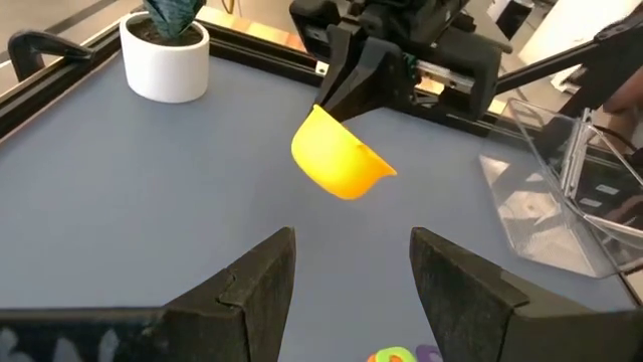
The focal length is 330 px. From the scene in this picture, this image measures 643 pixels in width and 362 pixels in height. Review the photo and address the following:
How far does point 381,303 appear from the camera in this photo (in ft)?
0.975

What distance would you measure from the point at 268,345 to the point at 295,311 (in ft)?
0.678

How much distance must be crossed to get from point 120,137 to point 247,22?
365mm

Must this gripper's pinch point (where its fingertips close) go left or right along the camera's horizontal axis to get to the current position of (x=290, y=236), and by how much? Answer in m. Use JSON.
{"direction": "left", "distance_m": 0.020}

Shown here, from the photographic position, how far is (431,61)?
0.232 meters

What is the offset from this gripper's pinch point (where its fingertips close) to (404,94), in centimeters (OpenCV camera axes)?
(5.3, -9.0, 14.5)

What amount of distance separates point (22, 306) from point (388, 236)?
30.8 cm

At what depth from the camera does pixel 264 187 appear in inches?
13.90

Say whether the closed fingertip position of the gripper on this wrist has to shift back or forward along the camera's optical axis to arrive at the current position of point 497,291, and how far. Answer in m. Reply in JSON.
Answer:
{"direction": "back", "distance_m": 0.046}

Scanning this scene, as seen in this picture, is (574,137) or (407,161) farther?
(574,137)

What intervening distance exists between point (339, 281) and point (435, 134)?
1.091ft

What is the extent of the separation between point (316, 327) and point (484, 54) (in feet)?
0.761

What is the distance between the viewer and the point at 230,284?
2.62 inches

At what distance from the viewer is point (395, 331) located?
0.925 feet

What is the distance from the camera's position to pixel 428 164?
0.470 m

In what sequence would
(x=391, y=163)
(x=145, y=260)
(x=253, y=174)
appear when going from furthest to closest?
(x=391, y=163)
(x=253, y=174)
(x=145, y=260)

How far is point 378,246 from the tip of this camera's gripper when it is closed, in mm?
241

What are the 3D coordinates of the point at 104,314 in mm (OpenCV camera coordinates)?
(-24, 14, 35)

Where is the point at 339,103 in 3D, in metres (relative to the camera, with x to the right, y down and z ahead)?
(0.011, -0.060, 0.239)

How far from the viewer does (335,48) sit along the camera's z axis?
24.9 cm

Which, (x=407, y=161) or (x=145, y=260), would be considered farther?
(x=407, y=161)

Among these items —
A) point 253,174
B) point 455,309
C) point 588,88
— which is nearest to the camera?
point 455,309

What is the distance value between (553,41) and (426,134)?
3976 millimetres

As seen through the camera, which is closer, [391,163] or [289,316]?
[289,316]

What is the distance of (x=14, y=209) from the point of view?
261mm

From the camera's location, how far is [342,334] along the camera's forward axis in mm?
267

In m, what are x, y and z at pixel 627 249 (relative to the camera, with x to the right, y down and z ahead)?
(0.323, 0.070, 0.343)
